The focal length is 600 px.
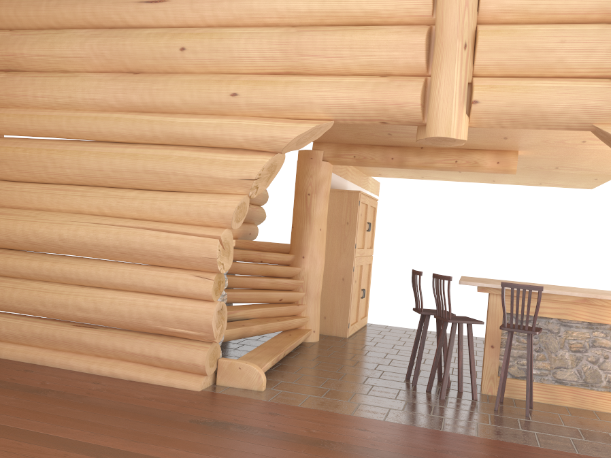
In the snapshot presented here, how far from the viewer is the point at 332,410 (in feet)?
18.7

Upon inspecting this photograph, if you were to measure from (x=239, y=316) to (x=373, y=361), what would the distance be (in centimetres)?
189

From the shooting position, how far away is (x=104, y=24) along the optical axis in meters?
6.58

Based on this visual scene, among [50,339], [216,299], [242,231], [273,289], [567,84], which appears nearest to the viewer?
[567,84]

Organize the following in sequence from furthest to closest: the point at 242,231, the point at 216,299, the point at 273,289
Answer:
the point at 242,231, the point at 273,289, the point at 216,299

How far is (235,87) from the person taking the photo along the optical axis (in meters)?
5.97

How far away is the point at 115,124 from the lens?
20.9ft

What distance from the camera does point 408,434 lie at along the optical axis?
5.18 meters

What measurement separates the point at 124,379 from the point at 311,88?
11.4ft

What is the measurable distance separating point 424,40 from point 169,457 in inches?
161

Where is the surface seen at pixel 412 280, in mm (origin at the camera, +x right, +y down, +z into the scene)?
(1280, 610, 7214)

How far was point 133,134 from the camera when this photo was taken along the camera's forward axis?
6.34 meters

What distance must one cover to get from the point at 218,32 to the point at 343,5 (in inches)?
50.6

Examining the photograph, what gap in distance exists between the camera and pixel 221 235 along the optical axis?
19.8 feet

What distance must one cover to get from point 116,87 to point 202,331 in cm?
271

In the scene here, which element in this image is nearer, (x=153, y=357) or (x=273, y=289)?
(x=153, y=357)

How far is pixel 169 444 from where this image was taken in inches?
176

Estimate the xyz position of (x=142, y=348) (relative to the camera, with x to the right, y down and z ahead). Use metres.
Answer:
(-1.67, 1.22, 6.18)

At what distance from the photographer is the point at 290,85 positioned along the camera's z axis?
19.1 ft

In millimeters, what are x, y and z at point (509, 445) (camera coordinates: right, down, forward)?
(1730, 1838, 5123)

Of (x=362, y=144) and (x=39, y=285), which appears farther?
(x=362, y=144)

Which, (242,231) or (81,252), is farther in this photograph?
(242,231)

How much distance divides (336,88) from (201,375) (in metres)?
3.12
